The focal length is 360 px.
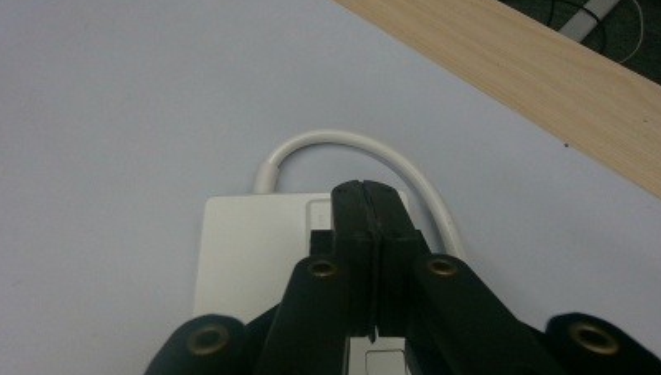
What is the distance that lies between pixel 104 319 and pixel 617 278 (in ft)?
0.732

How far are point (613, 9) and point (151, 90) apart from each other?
1372mm

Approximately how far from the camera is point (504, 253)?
16.1cm

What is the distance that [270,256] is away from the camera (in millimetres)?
137

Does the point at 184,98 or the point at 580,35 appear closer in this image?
the point at 184,98

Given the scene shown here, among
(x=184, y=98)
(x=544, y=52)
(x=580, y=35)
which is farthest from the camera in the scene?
(x=580, y=35)

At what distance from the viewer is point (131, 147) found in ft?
0.619

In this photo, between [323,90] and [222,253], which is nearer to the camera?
[222,253]

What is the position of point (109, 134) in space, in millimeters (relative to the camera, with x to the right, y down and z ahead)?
(-119, -29, 192)

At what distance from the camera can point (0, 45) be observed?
22.6 centimetres

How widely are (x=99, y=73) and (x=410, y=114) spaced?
0.182m

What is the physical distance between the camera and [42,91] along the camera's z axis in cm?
20.7

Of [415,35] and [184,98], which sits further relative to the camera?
[415,35]

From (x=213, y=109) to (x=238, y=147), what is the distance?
2.9 cm

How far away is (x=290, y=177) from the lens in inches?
7.03

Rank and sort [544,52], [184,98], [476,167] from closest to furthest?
1. [476,167]
2. [184,98]
3. [544,52]

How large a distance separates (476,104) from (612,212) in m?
0.082

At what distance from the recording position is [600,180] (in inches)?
6.89

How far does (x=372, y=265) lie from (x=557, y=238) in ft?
0.423

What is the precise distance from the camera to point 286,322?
0.058m

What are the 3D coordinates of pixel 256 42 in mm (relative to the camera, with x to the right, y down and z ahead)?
(-44, -88, 217)

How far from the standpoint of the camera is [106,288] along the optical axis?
0.158 meters

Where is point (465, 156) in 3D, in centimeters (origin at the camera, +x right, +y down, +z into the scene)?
(6.8, -1.6, 18.2)
